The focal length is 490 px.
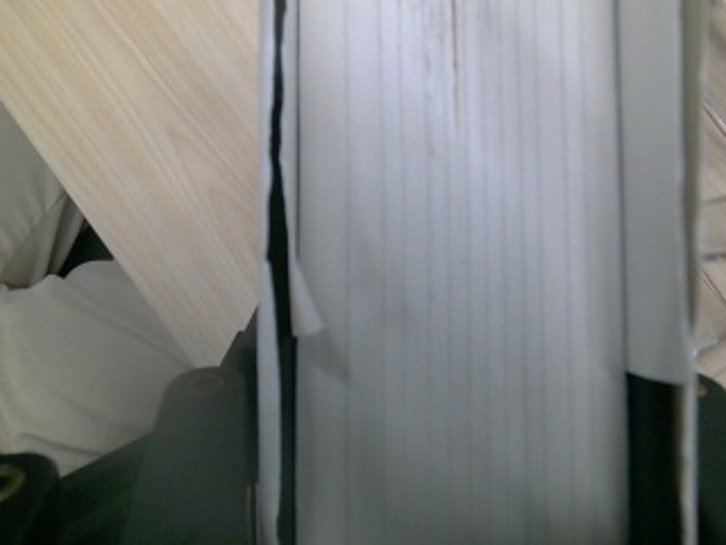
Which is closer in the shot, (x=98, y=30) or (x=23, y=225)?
(x=98, y=30)

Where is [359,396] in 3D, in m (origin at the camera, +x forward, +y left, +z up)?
(0.066, 0.000, -0.017)

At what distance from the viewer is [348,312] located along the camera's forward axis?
0.218 feet

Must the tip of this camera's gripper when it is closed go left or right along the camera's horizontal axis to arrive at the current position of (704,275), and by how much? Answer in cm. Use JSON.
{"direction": "right", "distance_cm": 17.8}

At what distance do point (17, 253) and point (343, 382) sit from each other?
1.548 ft

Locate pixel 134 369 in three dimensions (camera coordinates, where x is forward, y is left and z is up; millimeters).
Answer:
(352, 163, -69)

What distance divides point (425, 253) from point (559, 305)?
19mm

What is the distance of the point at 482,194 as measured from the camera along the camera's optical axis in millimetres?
66

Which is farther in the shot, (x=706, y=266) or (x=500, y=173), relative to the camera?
(x=706, y=266)

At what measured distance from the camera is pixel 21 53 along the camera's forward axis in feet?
0.97

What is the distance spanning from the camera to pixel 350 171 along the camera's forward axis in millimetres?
67

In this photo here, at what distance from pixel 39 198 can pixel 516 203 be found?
474 mm

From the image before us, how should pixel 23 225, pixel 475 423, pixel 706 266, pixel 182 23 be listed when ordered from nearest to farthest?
pixel 475 423, pixel 706 266, pixel 182 23, pixel 23 225

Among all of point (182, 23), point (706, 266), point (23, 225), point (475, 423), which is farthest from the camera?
point (23, 225)

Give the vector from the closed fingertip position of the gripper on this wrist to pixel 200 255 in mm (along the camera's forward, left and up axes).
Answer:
(175, 104, 16)

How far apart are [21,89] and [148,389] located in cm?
20.7

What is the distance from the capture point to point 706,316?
0.878ft

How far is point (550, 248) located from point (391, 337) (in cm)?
2.4

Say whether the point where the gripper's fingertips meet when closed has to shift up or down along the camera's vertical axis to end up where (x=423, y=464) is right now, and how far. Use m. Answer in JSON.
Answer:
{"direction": "down", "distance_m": 0.019}

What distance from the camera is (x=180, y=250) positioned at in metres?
0.29

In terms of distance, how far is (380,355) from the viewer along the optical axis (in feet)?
0.22

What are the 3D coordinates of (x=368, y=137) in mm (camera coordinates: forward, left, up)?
(67, -1, 18)

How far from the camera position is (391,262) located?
6.6cm

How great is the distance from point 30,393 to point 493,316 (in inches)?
15.06

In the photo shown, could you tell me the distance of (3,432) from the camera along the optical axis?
340 millimetres

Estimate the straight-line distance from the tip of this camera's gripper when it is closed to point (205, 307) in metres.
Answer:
0.20
